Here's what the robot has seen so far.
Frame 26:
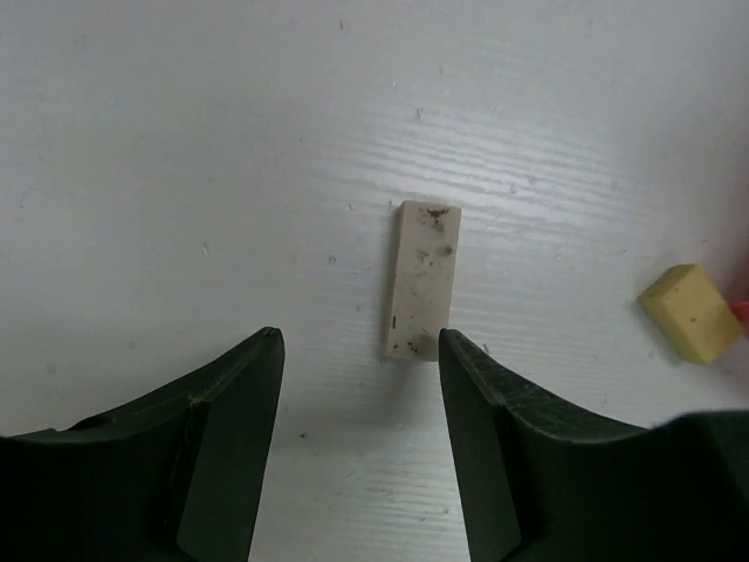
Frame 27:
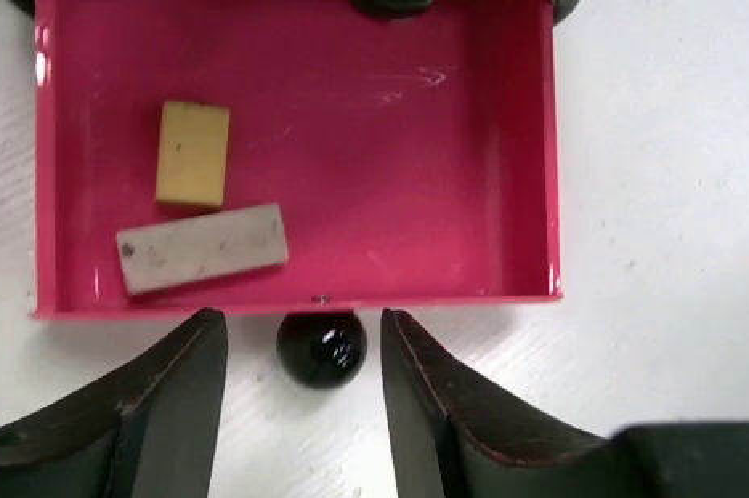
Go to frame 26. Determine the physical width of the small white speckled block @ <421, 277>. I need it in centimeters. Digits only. 2.0
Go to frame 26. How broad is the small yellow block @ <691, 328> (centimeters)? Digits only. 2.4
